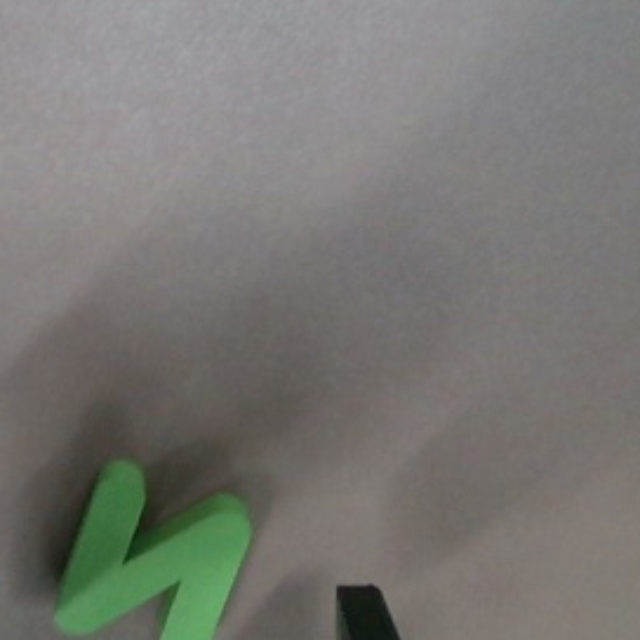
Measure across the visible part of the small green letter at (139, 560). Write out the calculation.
Actual span: about 3.0 cm
Opposite edges: (75, 540), (229, 590)
Span in pixels = sqrt((229 - 75)^2 + (590 - 540)^2) = 162 px
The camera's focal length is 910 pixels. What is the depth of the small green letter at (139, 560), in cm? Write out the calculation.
Distance from the camera = focal length * actual span / span in pixels = 910 * 3.0 / 162 = 16.9 cm
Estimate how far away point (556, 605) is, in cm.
18.1
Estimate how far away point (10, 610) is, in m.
0.173
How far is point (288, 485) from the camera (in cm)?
17.4
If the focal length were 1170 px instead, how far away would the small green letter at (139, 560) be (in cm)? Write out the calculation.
Distance from the camera = focal length * actual span / span in pixels = 1170 * 3.0 / 162 = 21.7 cm
